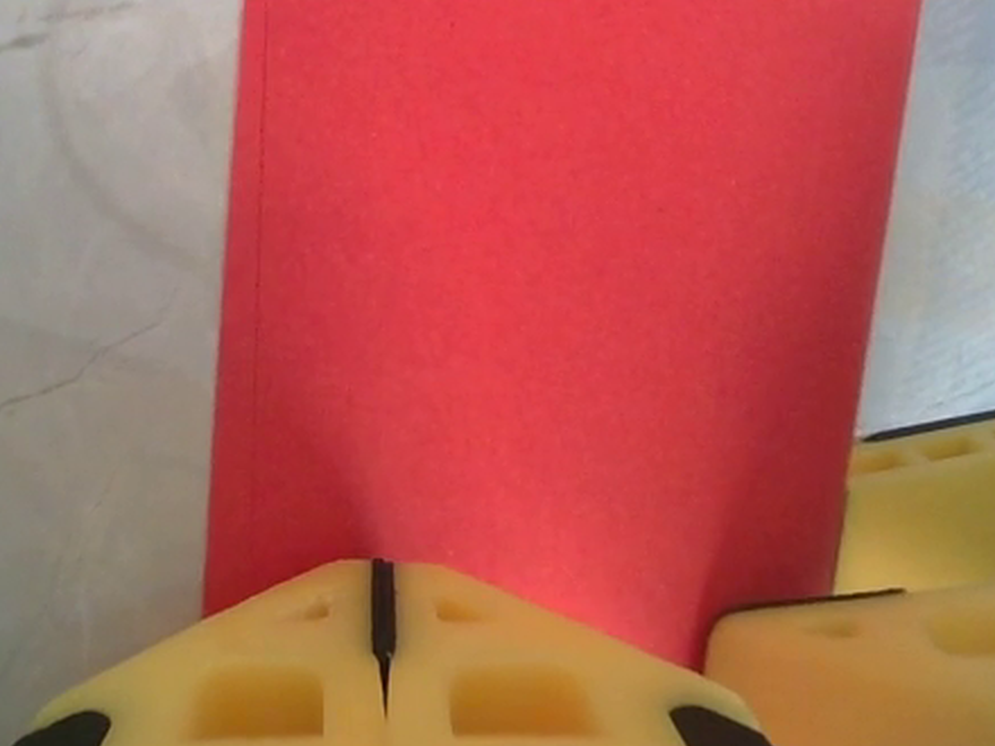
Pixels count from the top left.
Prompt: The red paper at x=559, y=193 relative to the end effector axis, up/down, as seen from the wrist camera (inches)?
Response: You need 1.4 inches up.

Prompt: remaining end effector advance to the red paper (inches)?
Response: About 1.1 inches, forward only.

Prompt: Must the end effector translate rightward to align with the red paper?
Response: Yes.

